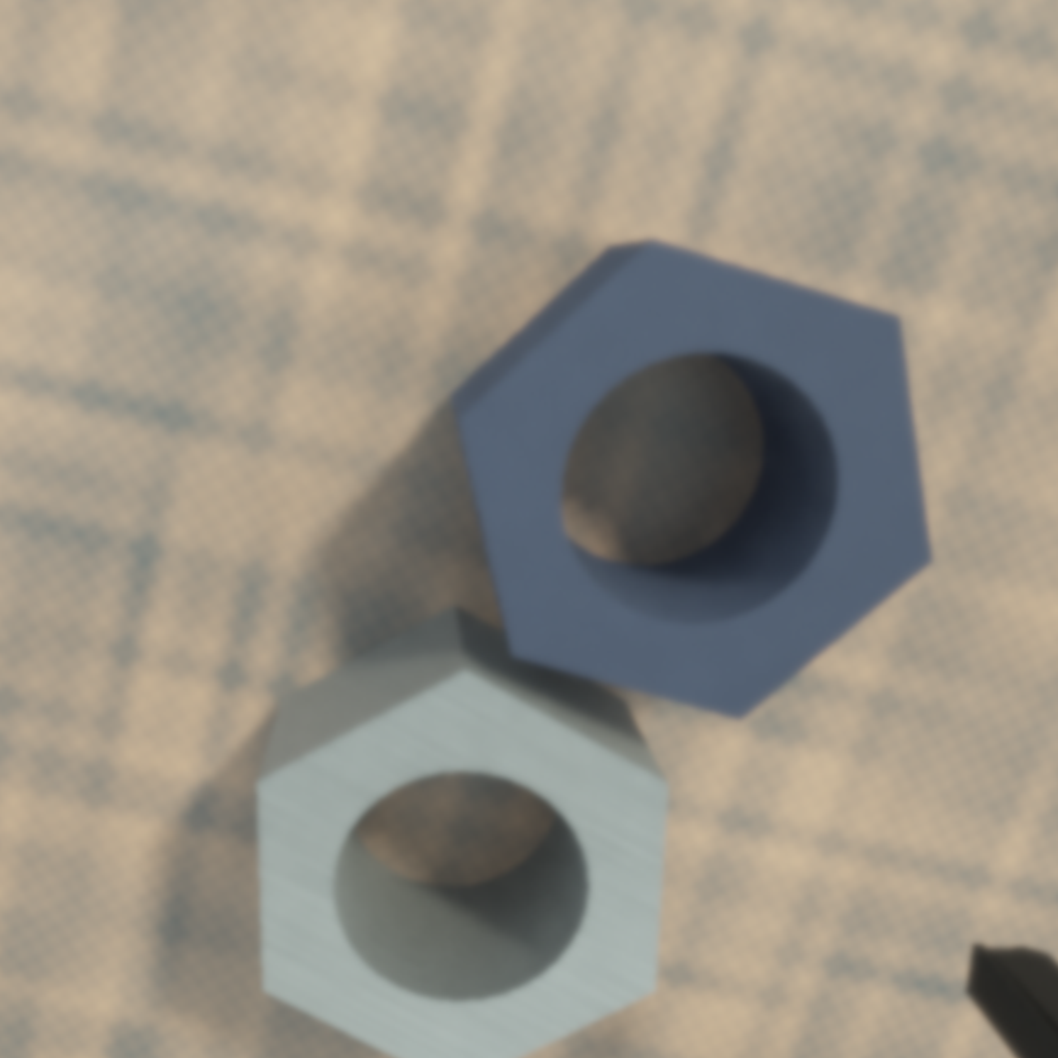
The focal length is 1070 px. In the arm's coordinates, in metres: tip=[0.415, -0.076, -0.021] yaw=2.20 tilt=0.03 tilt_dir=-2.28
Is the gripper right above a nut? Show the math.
Nut: pixel (491, 937)
Spot straight below the gripper: (406, 790)
Gap right in the picture ≈ 0.009 m
Gap up in the picture ≈ -0.011 m
Picture right, in the arm's axes = (cos(yaw), sin(yaw)) = (cos(2.20), sin(2.20)) = (-0.589, 0.808)
Picture up, in the arm's axes = (-sin(yaw), cos(yaw)) = (-0.808, -0.589)
Move = gap right * picture right + gap up * picture up = 0.009 * (-0.589, 0.808) + (-0.011) * (-0.808, -0.589) = (0.004, 0.014) m
Target = tip + move = (0.415, -0.076) + (0.004, 0.014) = (0.419, -0.062) m
Length of the move = sqrt(0.004^2 + 0.014^2) = 0.015 m
Lined up (within 0.02 m)? 0.015 < 0.02, so yes
